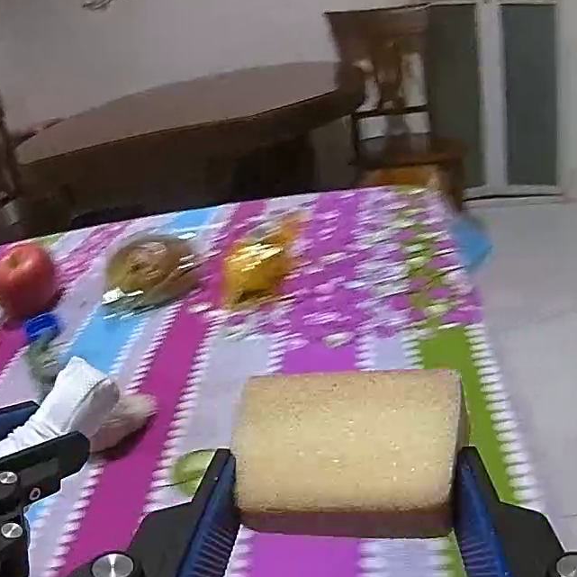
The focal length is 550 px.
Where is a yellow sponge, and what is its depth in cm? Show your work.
Position in the image: (334, 452)
Opposite edges: (234, 454), (456, 454)
Apparent size = 456 − 234 = 222 px
Actual size ≈ 4.5 cm
Distance from the camera = focal length × actual size ÷ apparent size = 550 × 4.5 ÷ 222 = 11.1 cm
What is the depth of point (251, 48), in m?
2.186
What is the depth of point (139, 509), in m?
0.285
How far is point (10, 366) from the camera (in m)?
0.430
